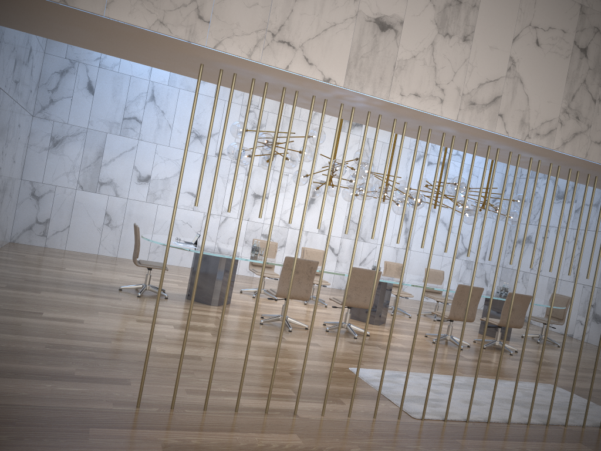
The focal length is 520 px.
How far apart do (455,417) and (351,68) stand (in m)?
3.20

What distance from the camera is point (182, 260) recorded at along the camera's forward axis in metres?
11.4

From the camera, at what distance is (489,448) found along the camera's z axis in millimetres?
4151

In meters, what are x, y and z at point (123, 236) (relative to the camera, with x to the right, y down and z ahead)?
(-3.70, 0.23, 10.89)

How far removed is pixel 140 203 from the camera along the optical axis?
1096cm

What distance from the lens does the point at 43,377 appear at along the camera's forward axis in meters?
3.88

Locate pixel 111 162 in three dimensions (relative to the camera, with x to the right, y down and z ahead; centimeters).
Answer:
(-388, -129, 1071)

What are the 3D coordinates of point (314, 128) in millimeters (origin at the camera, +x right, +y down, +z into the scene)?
(217, -1518, 8186)

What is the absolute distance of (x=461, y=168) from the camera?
4447 mm

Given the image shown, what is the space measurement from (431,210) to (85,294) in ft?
30.0

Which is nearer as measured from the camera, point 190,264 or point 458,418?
point 458,418

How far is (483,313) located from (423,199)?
9.69ft

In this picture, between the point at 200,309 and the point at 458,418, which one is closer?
the point at 458,418

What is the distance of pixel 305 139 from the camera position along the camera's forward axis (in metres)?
3.94

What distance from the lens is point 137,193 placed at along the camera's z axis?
1093cm

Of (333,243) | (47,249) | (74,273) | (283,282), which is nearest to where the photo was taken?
(283,282)

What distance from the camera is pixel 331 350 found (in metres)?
6.41

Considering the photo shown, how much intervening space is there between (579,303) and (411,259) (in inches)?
155

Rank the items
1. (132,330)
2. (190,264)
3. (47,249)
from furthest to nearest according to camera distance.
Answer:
(190,264) > (47,249) > (132,330)

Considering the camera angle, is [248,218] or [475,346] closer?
[475,346]

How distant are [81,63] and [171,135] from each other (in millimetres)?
2199

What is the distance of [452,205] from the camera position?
13.7 m

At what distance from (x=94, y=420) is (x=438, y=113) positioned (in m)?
3.25
